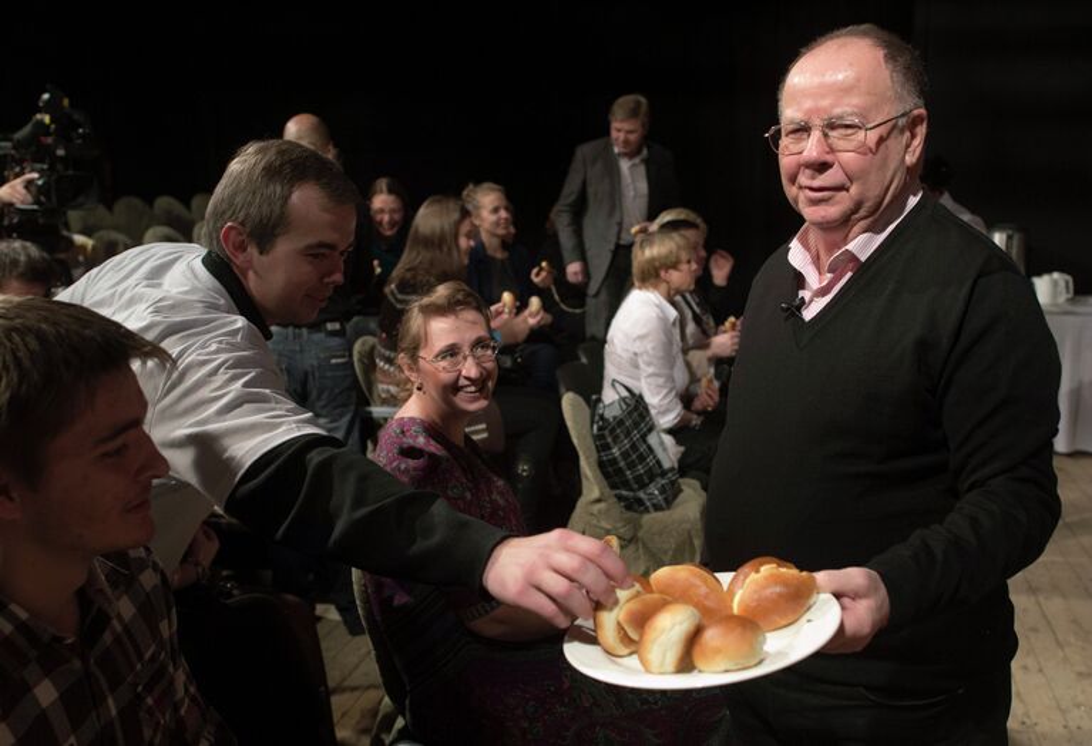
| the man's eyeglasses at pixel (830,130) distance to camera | 1.72 m |
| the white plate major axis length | 0.24 m |
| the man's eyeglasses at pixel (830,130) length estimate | 0.16 m |
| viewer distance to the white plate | 1.50 m |
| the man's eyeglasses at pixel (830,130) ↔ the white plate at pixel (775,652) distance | 0.57 m |
